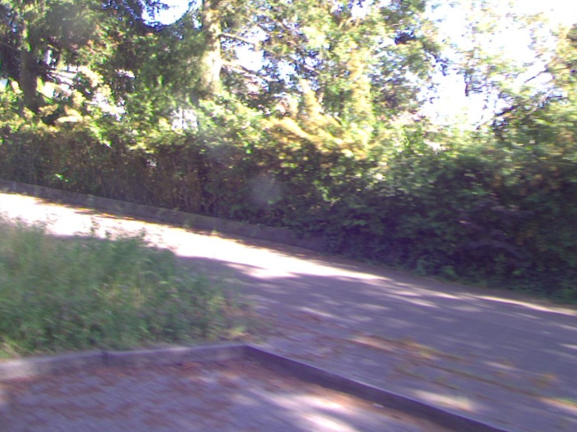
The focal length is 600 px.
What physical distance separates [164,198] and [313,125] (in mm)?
4149

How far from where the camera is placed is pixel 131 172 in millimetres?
12990

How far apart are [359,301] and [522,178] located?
312 cm

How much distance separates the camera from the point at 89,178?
46.8ft

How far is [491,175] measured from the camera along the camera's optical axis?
27.4 ft

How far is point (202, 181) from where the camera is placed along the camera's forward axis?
46.3 feet

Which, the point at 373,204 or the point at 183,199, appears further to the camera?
the point at 183,199

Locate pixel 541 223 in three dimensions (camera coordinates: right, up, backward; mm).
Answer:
(3485, -99, -7984)

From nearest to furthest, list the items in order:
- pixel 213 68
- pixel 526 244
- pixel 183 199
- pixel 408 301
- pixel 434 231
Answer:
pixel 408 301, pixel 526 244, pixel 434 231, pixel 183 199, pixel 213 68

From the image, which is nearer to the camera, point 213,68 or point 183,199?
point 183,199

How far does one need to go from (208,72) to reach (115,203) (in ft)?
11.5

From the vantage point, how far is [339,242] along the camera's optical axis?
9863mm

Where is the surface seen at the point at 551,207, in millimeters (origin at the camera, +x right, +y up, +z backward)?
(3492, 105, -7680)

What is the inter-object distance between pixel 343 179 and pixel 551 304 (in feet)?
12.6

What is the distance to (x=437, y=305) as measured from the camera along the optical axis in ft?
22.2

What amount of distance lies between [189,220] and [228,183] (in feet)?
3.57

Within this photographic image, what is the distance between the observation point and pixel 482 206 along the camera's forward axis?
788cm

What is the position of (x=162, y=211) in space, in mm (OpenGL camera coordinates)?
(-2524, 93, -12357)

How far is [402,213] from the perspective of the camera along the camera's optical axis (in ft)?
30.4

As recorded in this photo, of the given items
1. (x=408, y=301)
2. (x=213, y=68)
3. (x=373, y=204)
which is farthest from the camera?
(x=213, y=68)

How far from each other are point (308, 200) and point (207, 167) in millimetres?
2448

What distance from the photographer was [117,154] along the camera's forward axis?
15.5 m

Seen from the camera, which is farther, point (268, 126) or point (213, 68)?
point (213, 68)
